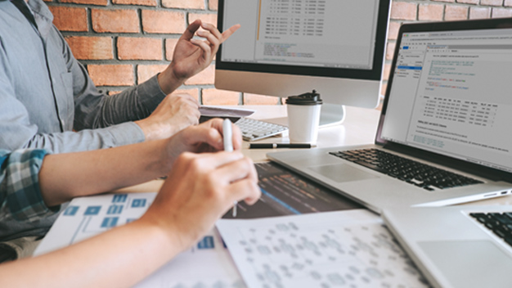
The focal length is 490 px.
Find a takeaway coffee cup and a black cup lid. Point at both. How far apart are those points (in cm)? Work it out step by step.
Takeaway coffee cup: at (303, 117), depth ~ 98.8 cm
Black cup lid: at (305, 99), depth ~ 98.7 cm
Gap across the image ~ 3.6 cm
Depth gap = 98.8 - 98.7 = 0.1 cm
Total distance = sqrt(gap across the image**2 + depth gap**2) = sqrt(3.6**2 + 0.1**2) = 3.6 cm
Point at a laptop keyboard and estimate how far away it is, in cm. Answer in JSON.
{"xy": [406, 168], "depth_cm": 81.2}
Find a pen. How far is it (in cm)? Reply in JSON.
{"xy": [228, 147], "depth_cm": 65.4}
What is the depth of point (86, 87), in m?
1.240
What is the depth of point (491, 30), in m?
0.792
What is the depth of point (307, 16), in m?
1.110
